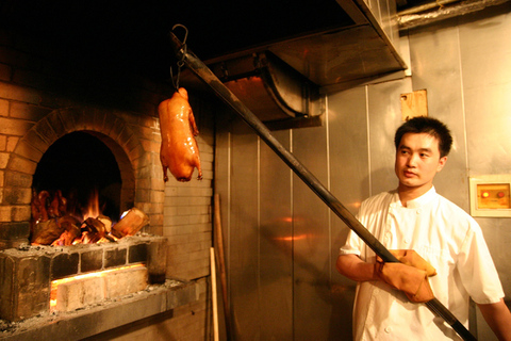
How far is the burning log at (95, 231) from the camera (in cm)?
262.3
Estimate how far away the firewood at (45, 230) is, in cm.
231.2
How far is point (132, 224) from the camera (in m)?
2.76
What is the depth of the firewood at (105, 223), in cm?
274.6
